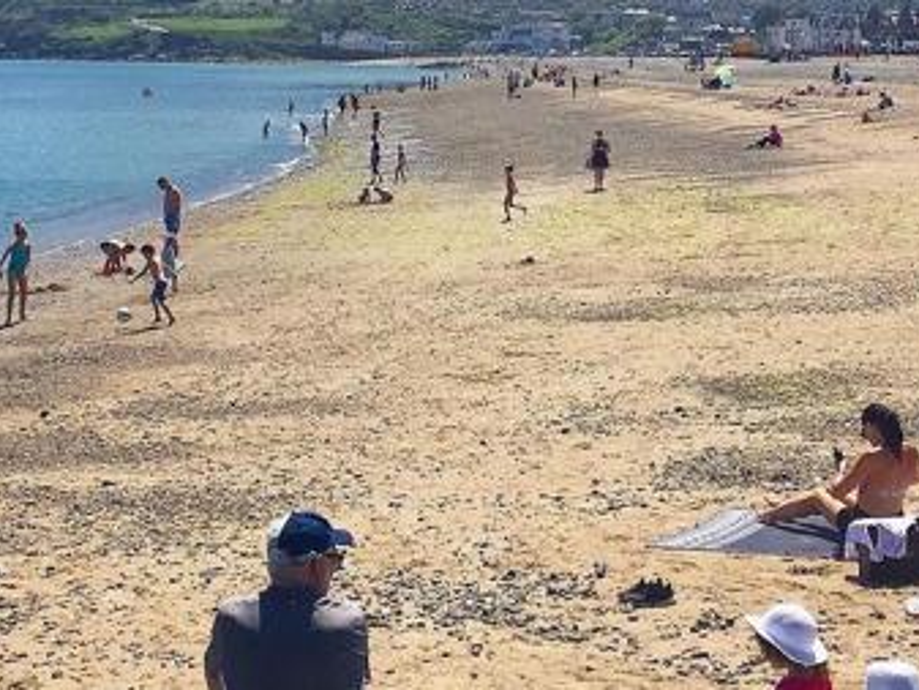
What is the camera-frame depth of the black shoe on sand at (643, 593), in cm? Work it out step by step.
Edges: (618, 594), (675, 591)
Physical span parallel to the image plane ≈ 33.8 cm
Span in the image = √((675 − 618)² + (594 − 591)²) = 57 px
Focal length ≈ 1610 px
Distance from the camera = focal length × physical span / span in the image = 1610 × 33.8 / 57 = 954.7 cm
